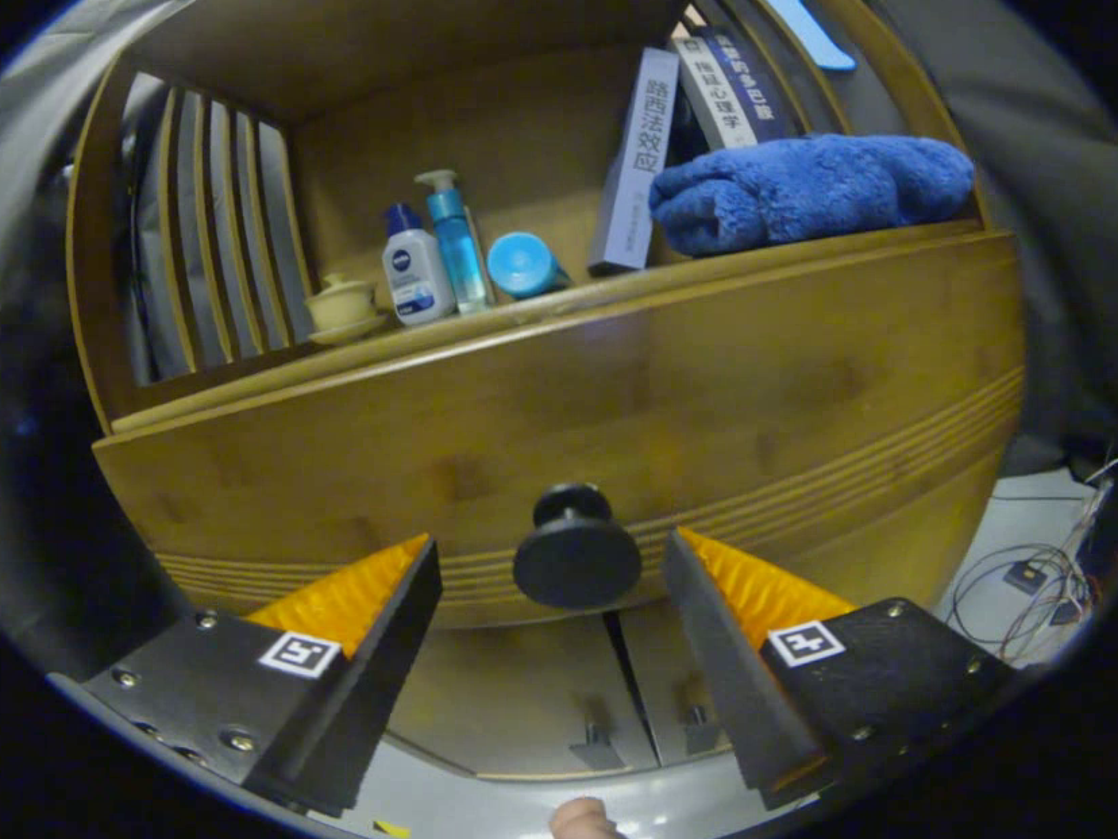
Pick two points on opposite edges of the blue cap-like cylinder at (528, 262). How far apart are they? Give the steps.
Actual span ~ 3.2 cm
Edge pixels: (491, 275), (552, 255)
Apparent span = sqrt((552 - 491)**2 + (275 - 255)**2) = 64 px
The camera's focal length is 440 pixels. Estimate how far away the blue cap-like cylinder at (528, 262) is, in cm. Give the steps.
Depth = focal length * actual span / apparent span = 440 * 3.2 / 64 = 22.0 cm
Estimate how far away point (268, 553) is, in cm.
16.4
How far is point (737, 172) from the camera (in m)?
0.166
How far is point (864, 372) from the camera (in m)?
0.148
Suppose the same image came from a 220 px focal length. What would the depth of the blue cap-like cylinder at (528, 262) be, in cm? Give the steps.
Depth = focal length * actual span / apparent span = 220 * 3.2 / 64 = 11.0 cm
